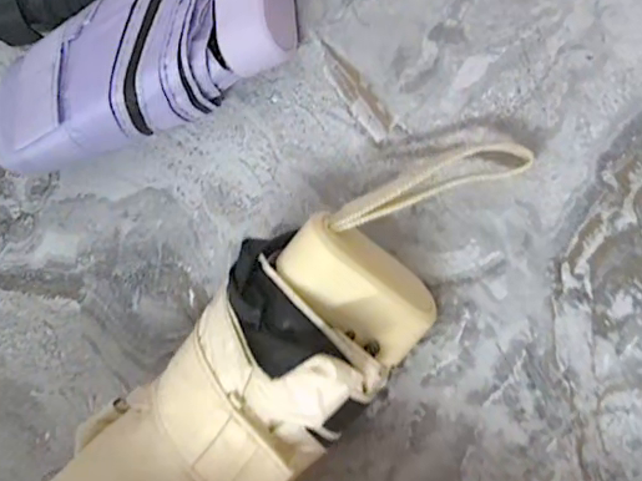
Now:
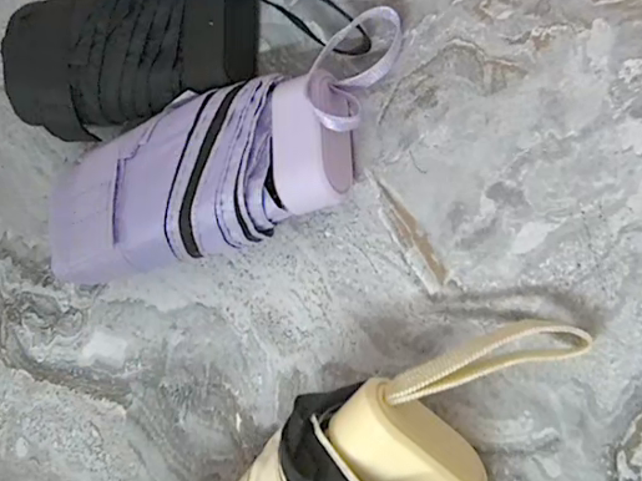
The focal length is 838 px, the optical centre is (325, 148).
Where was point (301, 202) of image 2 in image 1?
[245, 62]
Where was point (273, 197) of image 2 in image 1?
[217, 59]
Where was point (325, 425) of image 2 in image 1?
[273, 261]
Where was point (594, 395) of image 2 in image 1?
[537, 213]
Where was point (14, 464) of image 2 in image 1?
out of view
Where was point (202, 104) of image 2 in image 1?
out of view
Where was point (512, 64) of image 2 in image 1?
out of view
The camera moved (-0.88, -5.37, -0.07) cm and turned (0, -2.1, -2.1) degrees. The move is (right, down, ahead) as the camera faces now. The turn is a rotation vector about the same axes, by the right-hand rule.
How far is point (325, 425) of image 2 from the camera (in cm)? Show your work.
Match in image 1: (273, 261)
Lens distortion: small, but non-square pixels can throw off triangulation
Estimated depth ≈ 29.0 cm
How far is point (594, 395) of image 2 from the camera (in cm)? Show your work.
Match in image 1: (537, 213)
Lens distortion: small, but non-square pixels can throw off triangulation
Estimated depth ≈ 28.0 cm
